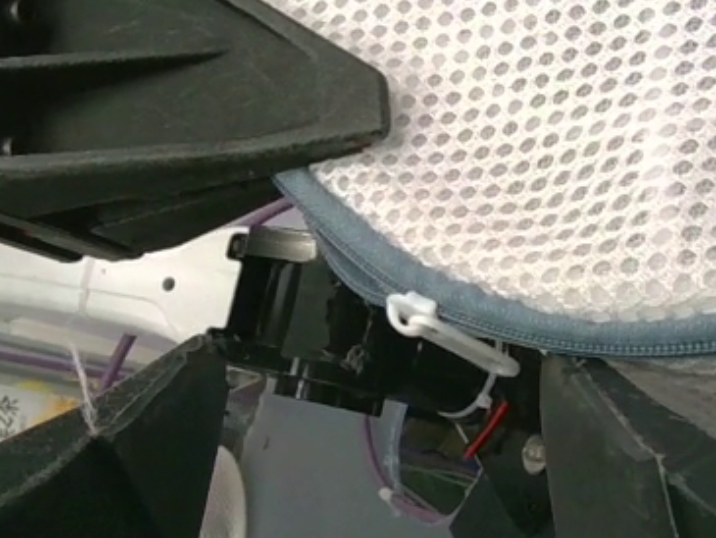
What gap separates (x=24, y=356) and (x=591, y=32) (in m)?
0.663

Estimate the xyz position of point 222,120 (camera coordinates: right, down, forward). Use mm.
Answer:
(-24, -27, 158)

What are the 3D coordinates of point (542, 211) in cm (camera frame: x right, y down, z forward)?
(2.9, -0.9, 13.2)

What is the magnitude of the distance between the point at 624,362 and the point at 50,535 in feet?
0.281

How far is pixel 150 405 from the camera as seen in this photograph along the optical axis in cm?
10.9

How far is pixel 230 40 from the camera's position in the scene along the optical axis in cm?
16.0

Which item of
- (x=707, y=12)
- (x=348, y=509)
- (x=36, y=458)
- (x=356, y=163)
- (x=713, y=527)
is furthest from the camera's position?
(x=348, y=509)

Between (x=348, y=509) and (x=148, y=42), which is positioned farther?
(x=348, y=509)

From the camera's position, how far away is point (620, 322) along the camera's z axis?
12.3cm

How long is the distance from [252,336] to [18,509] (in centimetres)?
31.4

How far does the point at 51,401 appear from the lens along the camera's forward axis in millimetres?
951

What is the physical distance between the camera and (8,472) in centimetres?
8.8

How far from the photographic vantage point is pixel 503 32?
143 mm

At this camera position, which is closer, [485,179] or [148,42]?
[485,179]

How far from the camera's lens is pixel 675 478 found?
7.9cm

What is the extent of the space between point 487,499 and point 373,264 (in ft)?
1.049

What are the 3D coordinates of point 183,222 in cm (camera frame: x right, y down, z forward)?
(-3.7, -1.0, 18.5)

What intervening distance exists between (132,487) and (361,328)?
284 mm

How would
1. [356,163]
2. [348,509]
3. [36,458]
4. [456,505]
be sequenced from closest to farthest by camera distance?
[36,458], [356,163], [456,505], [348,509]

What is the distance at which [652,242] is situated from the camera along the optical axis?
0.122 meters

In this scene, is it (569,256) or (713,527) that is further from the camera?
(569,256)

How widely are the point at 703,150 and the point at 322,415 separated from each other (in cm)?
53.7

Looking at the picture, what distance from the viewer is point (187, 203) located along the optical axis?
0.581ft
